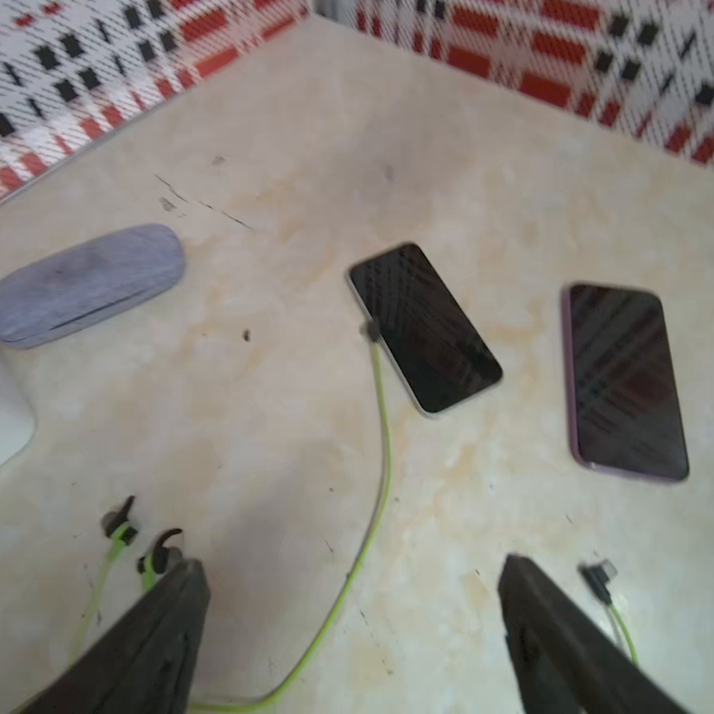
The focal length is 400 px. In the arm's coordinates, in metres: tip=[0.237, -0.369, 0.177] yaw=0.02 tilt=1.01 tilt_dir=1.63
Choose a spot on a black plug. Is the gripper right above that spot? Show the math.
Black plug: pixel (600, 573)
Where the gripper would land: (369, 598)
Gap right in the picture ≈ 0.137 m
Gap up in the picture ≈ 0.011 m
Picture right, in the arm's axes = (cos(yaw), sin(yaw)) = (cos(0.02), sin(0.02)) = (1.000, 0.020)
Picture up, in the arm's axes = (-sin(yaw), cos(yaw)) = (-0.020, 1.000)
Move = gap right × picture right + gap up × picture up = 0.137 × (1.000, 0.020) + 0.011 × (-0.020, 1.000) = (0.137, 0.014) m
Goal = tip + move = (0.237, -0.369) + (0.137, 0.014) = (0.374, -0.355) m
Distance to move = √(0.137² + 0.014²) = 0.138 m
Lined up (within 0.02 m)? 0.138 ≥ 0.02, so no
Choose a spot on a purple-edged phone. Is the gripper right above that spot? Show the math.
Purple-edged phone: pixel (627, 429)
Where the gripper would land: (369, 598)
Gap right in the picture ≈ 0.179 m
Gap up in the picture ≈ 0.092 m
Picture right, in the arm's axes = (cos(yaw), sin(yaw)) = (cos(0.02), sin(0.02)) = (1.000, 0.020)
Picture up, in the arm's axes = (-sin(yaw), cos(yaw)) = (-0.020, 1.000)
Move = gap right × picture right + gap up × picture up = 0.179 × (1.000, 0.020) + 0.092 × (-0.020, 1.000) = (0.177, 0.096) m
Goal = tip + move = (0.237, -0.369) + (0.177, 0.096) = (0.414, -0.273) m
Distance to move = √(0.177² + 0.096²) = 0.201 m
Lined up (within 0.02 m)? 0.201 ≥ 0.02, so no
